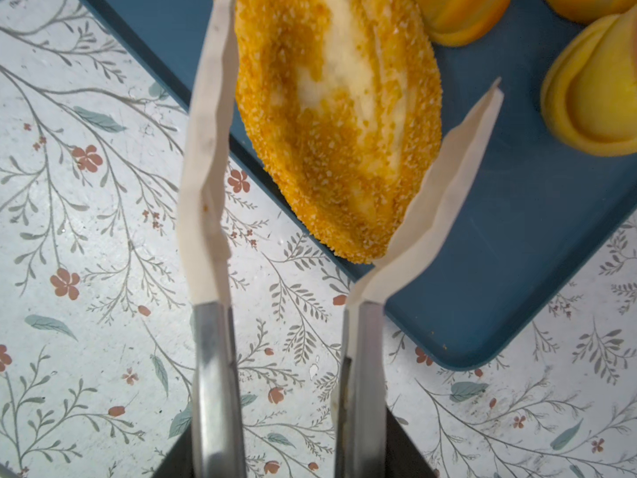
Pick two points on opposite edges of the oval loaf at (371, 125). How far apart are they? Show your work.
Real span ≈ 9.4 cm
Opposite edges: (245, 125), (440, 125)
Span in pixels = 440 - 245 = 195 px
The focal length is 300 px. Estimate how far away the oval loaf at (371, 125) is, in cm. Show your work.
Distance = focal length * real span / span in pixels = 300 * 9.4 / 195 = 14.5 cm
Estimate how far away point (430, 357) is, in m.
0.21
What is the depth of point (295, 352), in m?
0.21
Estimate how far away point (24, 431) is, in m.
0.20
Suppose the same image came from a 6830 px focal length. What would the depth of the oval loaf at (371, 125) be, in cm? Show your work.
Distance = focal length * real span / span in pixels = 6830 * 9.4 / 195 = 329.2 cm
